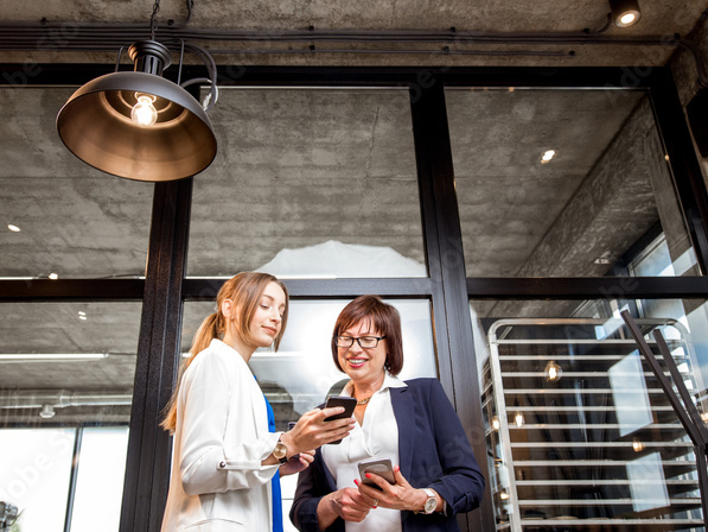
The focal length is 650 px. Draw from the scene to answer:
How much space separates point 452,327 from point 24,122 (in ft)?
8.36

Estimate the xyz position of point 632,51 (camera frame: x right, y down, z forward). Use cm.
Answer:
(154, -118, 361)

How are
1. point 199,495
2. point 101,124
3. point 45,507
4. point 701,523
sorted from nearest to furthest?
point 199,495 < point 101,124 < point 701,523 < point 45,507

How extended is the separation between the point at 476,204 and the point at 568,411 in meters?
1.10

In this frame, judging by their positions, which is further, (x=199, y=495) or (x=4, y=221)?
(x=4, y=221)

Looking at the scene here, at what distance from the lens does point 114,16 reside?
333 cm

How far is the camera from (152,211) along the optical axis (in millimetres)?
3208

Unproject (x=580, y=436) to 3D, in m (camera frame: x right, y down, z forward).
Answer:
(0.99, 0.74, 2.86)

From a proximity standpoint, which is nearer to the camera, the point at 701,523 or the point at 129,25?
the point at 701,523

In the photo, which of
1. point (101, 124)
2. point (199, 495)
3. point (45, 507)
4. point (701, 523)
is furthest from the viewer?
point (45, 507)

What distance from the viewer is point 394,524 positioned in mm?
1808

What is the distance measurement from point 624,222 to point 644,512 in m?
1.41

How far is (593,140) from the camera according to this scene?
11.8ft

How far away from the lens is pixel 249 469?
147 centimetres

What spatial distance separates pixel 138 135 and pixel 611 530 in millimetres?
2420

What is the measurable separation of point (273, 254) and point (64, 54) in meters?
1.64

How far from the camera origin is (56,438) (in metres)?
3.96

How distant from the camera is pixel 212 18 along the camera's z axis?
336 cm

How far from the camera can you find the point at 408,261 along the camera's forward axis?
10.3 feet

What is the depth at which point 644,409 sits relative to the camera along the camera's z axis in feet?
9.63

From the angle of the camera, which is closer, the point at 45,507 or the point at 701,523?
the point at 701,523

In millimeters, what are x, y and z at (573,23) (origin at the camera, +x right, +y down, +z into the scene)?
(1168, -1293, 3473)

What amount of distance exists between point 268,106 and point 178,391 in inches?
87.6
